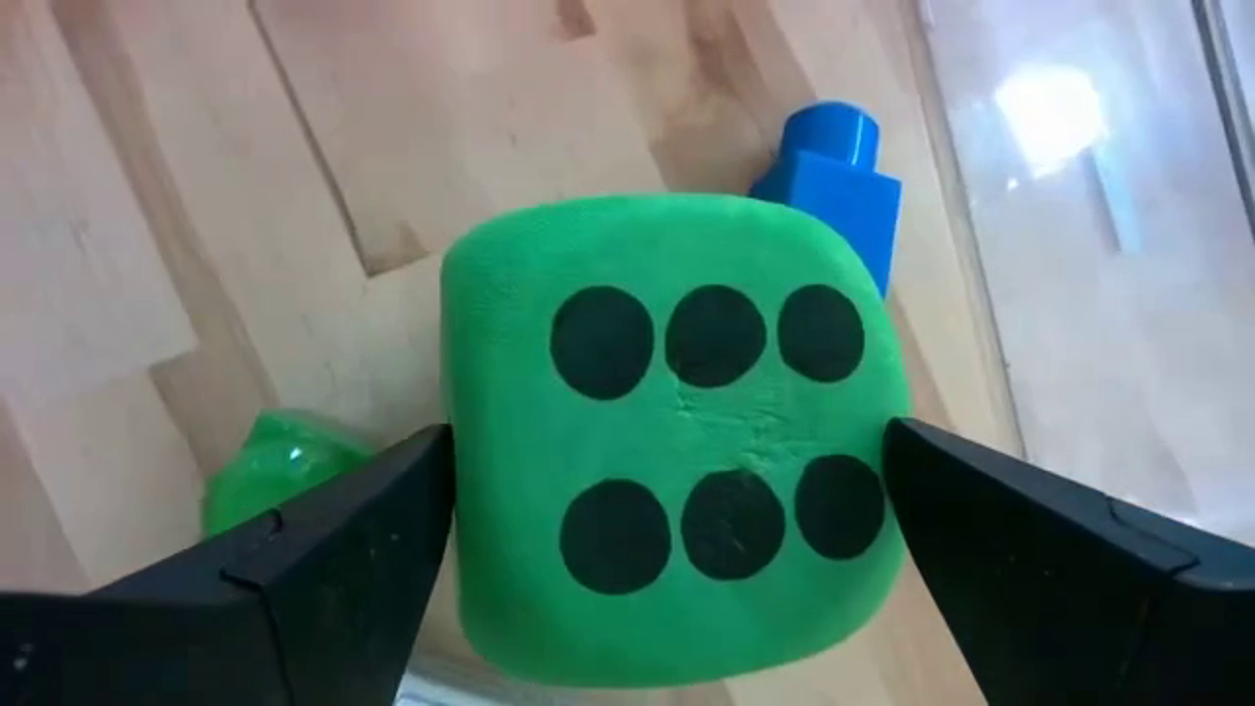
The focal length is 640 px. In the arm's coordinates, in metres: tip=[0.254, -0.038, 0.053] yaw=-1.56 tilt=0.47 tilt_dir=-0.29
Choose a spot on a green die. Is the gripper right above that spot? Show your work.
Green die: at (675, 489)
Going straight down, the gripper lands at: (687, 460)
Offset right in the image ~ -0.005 m
Offset up in the image ~ -0.003 m
Image right, in the arm's axes = (cos(yaw), sin(yaw)) = (cos(-1.56), sin(-1.56)) = (0.011, -1.000)
Image up, in the arm's axes = (-sin(yaw), cos(yaw)) = (1.000, 0.011)
Move = offset right * image right + offset up * image up = -0.005 * (0.011, -1.000) + (-0.003) * (1.000, 0.011) = (-0.003, 0.005) m
New position = tip + move = (0.254, -0.038) + (-0.003, 0.005) = (0.251, -0.033) m
Distance to move = sqrt((-0.003)**2 + 0.005**2) = 0.006 m
Lined up (within 0.02 m)? 0.006 < 0.02, so yes
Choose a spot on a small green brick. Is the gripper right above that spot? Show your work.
Small green brick: at (275, 471)
Going straight down, the gripper lands at: (687, 460)
Offset right in the image ~ -0.082 m
Offset up in the image ~ -0.005 m
Image right, in the arm's axes = (cos(yaw), sin(yaw)) = (cos(-1.56), sin(-1.56)) = (0.011, -1.000)
Image up, in the arm's axes = (-sin(yaw), cos(yaw)) = (1.000, 0.011)
Move = offset right * image right + offset up * image up = -0.082 * (0.011, -1.000) + (-0.005) * (1.000, 0.011) = (-0.006, 0.082) m
New position = tip + move = (0.254, -0.038) + (-0.006, 0.082) = (0.248, 0.044) m
Distance to move = sqrt((-0.006)**2 + 0.082**2) = 0.082 m
Lined up (within 0.02 m)? 0.082 >= 0.02, so no
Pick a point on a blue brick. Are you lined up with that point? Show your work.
Blue brick: at (834, 167)
Going straight down, the gripper lands at: (687, 460)
Offset right in the image ~ 0.049 m
Offset up in the image ~ 0.070 m
Image right, in the arm's axes = (cos(yaw), sin(yaw)) = (cos(-1.56), sin(-1.56)) = (0.011, -1.000)
Image up, in the arm's axes = (-sin(yaw), cos(yaw)) = (1.000, 0.011)
Move = offset right * image right + offset up * image up = 0.049 * (0.011, -1.000) + 0.070 * (1.000, 0.011) = (0.071, -0.048) m
New position = tip + move = (0.254, -0.038) + (0.071, -0.048) = (0.325, -0.086) m
Distance to move = sqrt(0.071**2 + (-0.048)**2) = 0.086 m
Lined up (within 0.02 m)? 0.086 >= 0.02, so no
